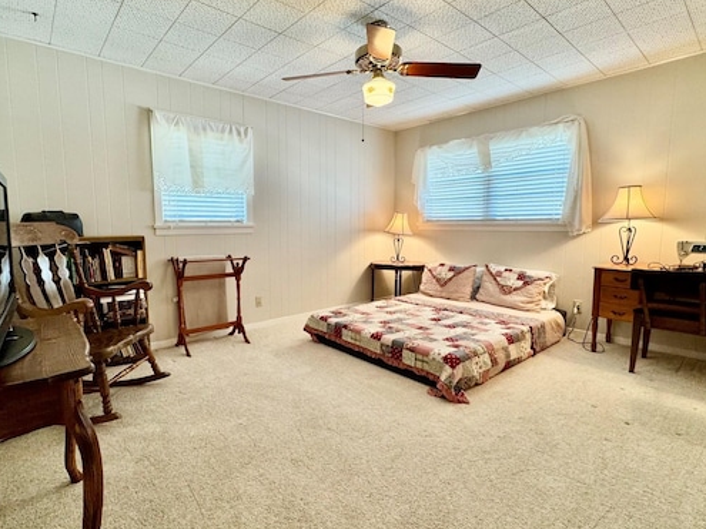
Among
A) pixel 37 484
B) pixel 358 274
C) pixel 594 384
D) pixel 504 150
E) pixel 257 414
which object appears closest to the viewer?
pixel 37 484

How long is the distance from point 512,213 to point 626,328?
59.1 inches

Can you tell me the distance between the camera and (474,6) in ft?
7.75

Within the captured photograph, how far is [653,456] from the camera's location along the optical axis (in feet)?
6.25

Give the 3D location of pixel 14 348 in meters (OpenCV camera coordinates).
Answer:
(-1.01, 0.25, 1.05)

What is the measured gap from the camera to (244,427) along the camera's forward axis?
2.05 meters

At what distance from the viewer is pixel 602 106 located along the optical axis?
364cm

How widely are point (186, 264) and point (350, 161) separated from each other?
8.03ft

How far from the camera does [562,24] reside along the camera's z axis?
8.61ft

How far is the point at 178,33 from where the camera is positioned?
255 cm

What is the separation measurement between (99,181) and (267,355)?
2.00m

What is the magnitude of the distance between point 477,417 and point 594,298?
1810 millimetres

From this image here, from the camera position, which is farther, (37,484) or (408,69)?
(408,69)

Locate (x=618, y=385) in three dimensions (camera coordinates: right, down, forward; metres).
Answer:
(1.79, 0.83, 2.72)

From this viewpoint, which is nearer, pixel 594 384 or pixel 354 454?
pixel 354 454

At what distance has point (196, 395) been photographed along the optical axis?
2405 millimetres

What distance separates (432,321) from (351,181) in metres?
2.28

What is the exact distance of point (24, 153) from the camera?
8.52ft

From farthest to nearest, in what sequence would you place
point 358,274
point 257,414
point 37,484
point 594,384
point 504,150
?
point 358,274 → point 504,150 → point 594,384 → point 257,414 → point 37,484

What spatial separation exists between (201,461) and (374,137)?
14.4 feet

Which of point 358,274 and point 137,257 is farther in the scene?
point 358,274

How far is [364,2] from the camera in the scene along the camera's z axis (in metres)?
2.27

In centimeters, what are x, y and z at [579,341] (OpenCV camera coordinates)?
(210, 72, 371)
